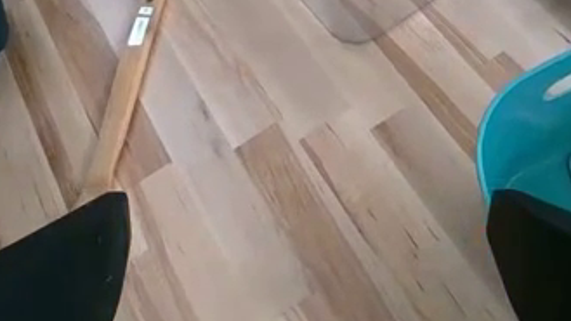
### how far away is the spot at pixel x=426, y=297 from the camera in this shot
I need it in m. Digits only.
0.37

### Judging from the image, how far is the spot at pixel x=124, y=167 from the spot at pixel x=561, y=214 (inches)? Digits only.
15

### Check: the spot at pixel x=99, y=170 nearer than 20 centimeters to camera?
No

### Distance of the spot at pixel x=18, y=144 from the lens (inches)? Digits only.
18

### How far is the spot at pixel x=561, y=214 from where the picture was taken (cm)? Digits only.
10

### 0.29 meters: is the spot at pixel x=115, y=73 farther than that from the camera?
Yes

